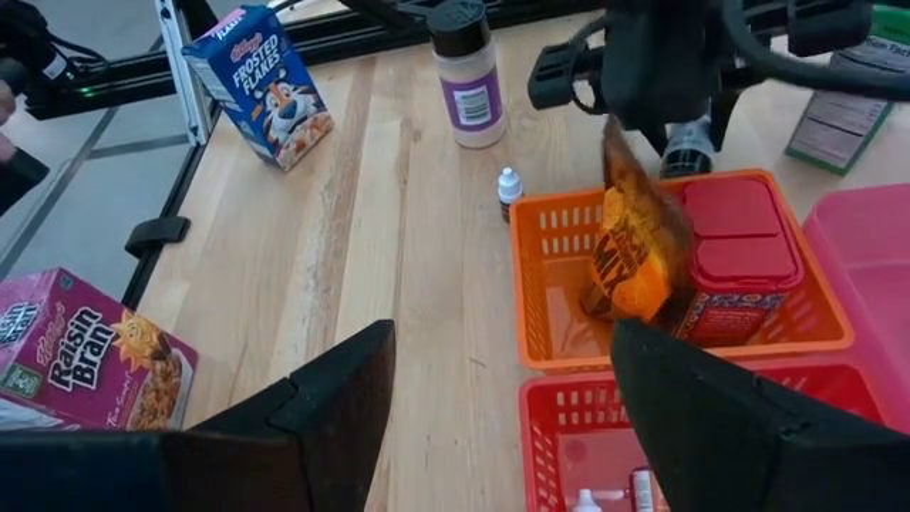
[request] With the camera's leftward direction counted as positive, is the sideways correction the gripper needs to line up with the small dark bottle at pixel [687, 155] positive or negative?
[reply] negative
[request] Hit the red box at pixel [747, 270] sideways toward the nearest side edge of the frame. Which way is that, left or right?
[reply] right
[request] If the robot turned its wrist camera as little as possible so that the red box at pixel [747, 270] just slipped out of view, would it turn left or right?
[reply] left
